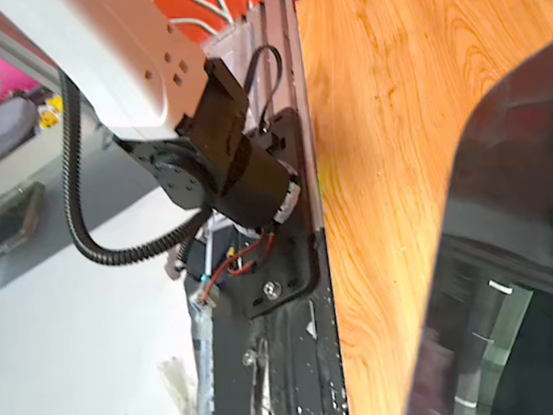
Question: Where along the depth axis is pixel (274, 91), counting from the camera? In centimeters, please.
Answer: Approx. 58.9 centimetres.

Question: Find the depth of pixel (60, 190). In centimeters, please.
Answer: Approx. 80.9 centimetres.

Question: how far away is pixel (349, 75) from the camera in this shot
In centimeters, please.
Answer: Approx. 53.1 centimetres.

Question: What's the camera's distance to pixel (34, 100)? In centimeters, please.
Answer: Approx. 87.4 centimetres.

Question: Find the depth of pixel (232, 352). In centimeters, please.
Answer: Approx. 46.6 centimetres.

